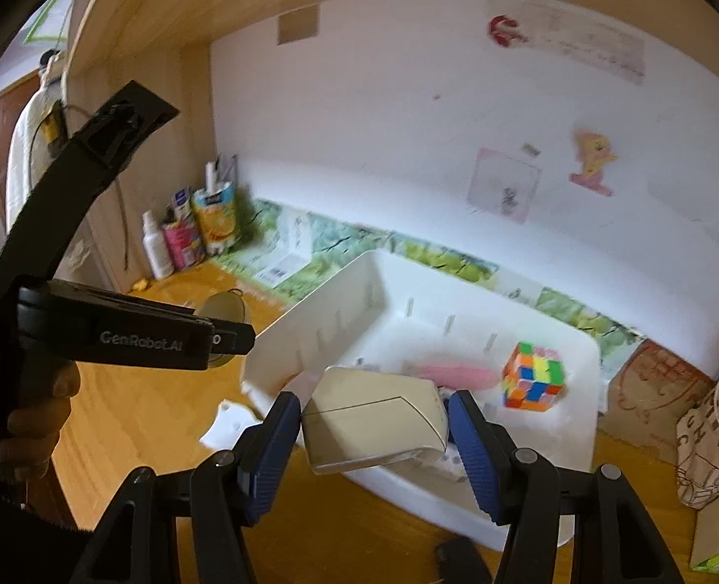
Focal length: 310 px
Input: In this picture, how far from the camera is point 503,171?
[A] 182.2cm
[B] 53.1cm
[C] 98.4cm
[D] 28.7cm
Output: D
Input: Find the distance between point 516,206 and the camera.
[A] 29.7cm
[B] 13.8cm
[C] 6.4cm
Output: A
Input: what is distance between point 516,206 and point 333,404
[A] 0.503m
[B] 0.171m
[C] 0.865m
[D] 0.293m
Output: D
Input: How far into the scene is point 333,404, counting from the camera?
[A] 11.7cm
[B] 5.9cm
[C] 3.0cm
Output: A
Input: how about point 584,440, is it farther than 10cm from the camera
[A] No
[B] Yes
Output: B
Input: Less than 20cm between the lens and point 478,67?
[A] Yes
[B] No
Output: B
